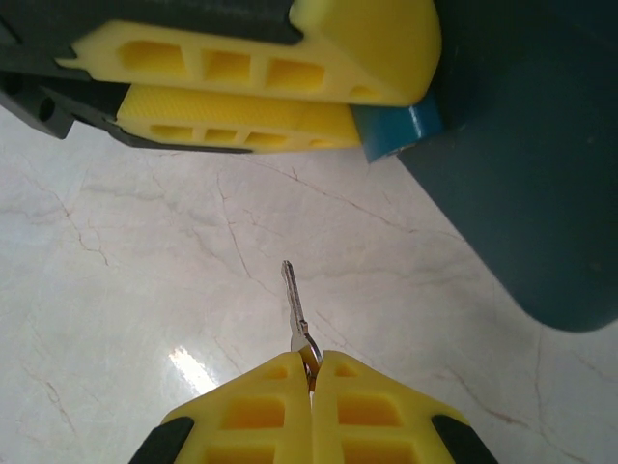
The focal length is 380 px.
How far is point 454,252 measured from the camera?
0.483 feet

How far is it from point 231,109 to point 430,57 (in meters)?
0.043

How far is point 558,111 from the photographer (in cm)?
6.5

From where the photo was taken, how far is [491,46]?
70 millimetres

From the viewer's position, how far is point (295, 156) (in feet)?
0.613

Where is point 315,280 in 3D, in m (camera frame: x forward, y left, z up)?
(0.163, -0.005, -0.020)

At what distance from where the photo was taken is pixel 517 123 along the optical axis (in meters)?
0.073

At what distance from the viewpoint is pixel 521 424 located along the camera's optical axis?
0.123m

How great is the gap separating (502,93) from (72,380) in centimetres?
21.7

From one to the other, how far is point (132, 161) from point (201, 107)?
16.5 centimetres

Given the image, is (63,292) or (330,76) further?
(63,292)

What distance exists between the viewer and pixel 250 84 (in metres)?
0.068

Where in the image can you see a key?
(296, 314)

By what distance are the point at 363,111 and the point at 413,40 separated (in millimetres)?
21

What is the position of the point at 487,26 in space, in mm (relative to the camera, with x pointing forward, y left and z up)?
(69, -33, 38)

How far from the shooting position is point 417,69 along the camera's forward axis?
0.074 metres

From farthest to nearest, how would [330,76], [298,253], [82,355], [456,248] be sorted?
[82,355], [298,253], [456,248], [330,76]

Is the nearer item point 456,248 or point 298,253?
point 456,248
